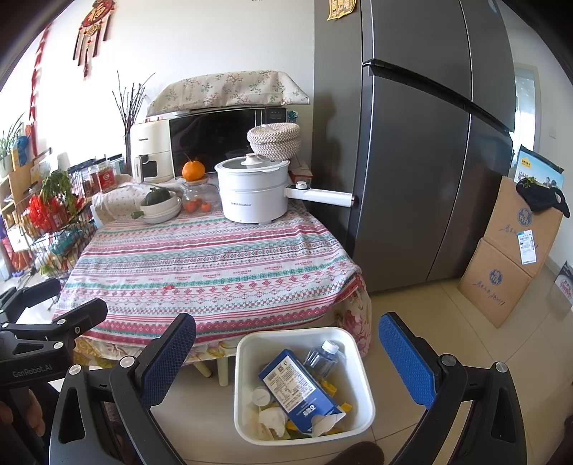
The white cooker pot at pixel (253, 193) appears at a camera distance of 59.3 cm.
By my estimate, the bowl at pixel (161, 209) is 66.0 cm from the camera.
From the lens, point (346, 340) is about 39.8 cm away.
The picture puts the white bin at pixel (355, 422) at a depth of 29.4 cm.
